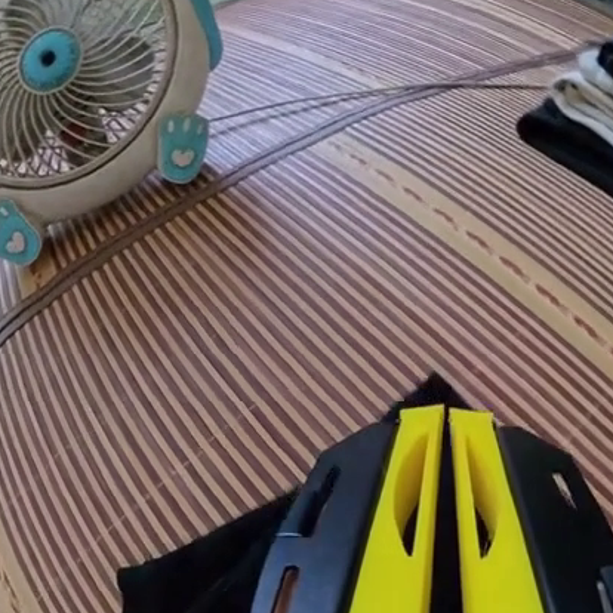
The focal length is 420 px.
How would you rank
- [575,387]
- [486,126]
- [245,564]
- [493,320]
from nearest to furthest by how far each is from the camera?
[245,564], [575,387], [493,320], [486,126]

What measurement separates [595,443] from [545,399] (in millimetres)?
54

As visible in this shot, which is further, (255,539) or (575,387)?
(575,387)

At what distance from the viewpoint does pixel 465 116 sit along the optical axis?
0.527 m

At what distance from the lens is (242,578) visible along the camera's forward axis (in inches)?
9.13

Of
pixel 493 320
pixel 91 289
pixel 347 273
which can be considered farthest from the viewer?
pixel 91 289

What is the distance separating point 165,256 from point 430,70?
0.507 meters

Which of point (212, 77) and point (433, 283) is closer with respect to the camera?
point (433, 283)

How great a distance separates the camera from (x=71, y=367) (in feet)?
1.207

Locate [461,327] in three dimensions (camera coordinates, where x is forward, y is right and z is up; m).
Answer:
(0.326, 0.125, -0.015)

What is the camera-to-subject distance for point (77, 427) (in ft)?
1.082

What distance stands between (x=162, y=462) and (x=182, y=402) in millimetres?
50

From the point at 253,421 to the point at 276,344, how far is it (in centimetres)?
6.7

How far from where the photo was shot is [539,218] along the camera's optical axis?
394 millimetres

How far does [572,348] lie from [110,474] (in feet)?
1.278

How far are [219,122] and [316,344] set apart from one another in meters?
0.408

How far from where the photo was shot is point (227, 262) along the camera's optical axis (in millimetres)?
408

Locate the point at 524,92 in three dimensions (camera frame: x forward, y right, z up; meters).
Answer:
(0.573, 0.312, 0.360)

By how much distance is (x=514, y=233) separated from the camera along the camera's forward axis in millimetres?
385

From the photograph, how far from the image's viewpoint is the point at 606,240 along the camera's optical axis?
0.367m

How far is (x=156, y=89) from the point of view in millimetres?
450

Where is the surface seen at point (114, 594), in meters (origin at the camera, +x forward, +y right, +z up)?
(0.244, -0.154, -0.188)
